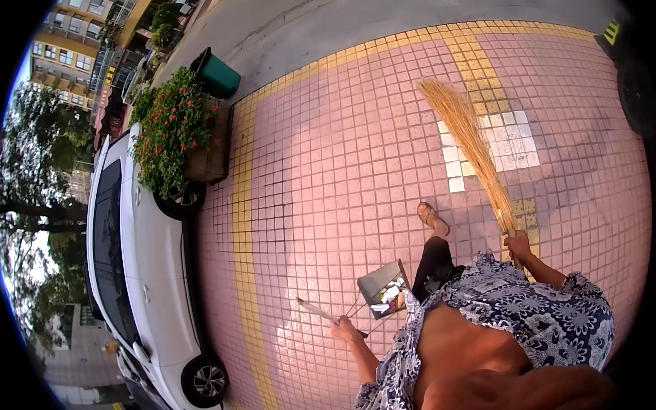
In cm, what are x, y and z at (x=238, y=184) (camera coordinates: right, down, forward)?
(-96.7, -21.3, 229.7)

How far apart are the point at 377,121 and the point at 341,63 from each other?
83.2 centimetres

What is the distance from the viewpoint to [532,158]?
40.62 inches

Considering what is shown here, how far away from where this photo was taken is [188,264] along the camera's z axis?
7.608ft

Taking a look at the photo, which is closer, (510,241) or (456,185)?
(510,241)

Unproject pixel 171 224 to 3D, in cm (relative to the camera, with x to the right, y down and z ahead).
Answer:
(-179.9, 22.8, 212.1)

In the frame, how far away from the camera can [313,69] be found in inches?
79.04

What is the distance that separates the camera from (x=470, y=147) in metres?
0.762

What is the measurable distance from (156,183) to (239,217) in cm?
97.4

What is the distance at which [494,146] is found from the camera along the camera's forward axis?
1181 mm

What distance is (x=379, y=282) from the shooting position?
116.8cm

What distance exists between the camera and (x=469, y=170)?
49.17 inches

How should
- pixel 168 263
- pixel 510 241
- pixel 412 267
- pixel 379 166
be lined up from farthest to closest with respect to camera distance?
pixel 168 263 > pixel 379 166 > pixel 412 267 > pixel 510 241

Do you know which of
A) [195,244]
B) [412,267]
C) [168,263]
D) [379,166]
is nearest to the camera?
[412,267]

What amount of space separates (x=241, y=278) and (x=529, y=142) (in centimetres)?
284.1

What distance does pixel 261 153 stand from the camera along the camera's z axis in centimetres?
217.0

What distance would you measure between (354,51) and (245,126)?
1454mm

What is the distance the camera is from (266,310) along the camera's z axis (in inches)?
78.86

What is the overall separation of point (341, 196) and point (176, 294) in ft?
7.391

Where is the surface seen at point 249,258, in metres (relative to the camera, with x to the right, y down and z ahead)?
(-0.796, 0.536, 2.128)

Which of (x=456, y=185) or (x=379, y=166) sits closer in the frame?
(x=456, y=185)

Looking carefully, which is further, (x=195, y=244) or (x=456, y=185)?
(x=195, y=244)

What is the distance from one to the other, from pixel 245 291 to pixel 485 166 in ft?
7.574
